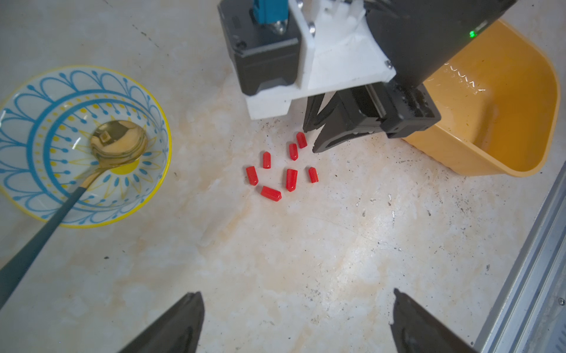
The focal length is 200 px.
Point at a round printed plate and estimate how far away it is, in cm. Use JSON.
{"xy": [118, 98], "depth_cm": 17.5}
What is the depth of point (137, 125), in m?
0.193
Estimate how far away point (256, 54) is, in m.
0.083
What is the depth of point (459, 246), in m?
0.270
